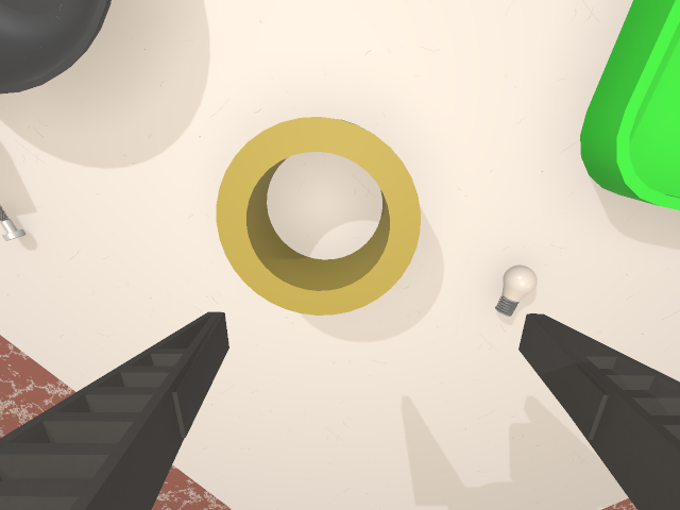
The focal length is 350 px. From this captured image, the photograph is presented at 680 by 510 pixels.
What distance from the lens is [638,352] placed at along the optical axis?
0.26m

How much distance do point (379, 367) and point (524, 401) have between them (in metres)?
0.12

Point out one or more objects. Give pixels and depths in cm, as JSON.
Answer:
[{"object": "bulb", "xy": [515, 288], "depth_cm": 22.6}, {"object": "bolt", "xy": [10, 226], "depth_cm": 23.4}]

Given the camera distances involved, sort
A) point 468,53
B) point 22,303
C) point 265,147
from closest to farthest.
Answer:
point 265,147, point 468,53, point 22,303

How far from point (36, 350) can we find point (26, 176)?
141 mm

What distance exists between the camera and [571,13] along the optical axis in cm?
18.8

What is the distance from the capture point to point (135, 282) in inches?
10.00

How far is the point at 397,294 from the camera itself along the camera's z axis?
0.824 feet

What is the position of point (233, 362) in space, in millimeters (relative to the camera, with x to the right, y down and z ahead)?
(-85, 85, 277)

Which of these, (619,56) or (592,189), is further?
(592,189)

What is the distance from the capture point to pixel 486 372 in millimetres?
273

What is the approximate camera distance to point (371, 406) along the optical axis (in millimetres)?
288

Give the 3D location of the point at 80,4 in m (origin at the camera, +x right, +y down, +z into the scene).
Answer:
(-0.141, -0.135, 0.189)

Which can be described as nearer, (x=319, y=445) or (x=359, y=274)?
(x=359, y=274)

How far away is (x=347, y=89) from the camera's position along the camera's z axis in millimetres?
204

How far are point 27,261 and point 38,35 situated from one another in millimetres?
150

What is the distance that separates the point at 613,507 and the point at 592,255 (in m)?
1.82

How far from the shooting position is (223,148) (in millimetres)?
218
